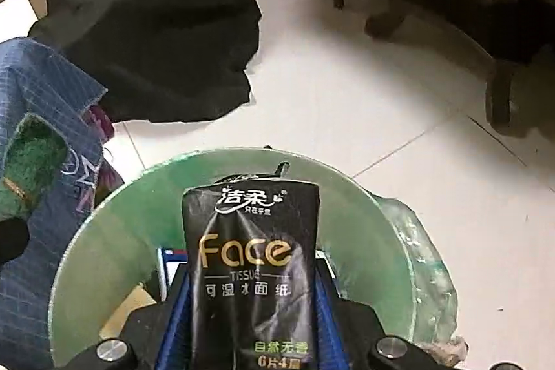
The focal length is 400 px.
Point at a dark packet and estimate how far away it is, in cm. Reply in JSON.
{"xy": [251, 230], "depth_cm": 11.1}
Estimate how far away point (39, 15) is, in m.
1.48
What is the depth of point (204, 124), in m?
1.07
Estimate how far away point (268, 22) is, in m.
1.36
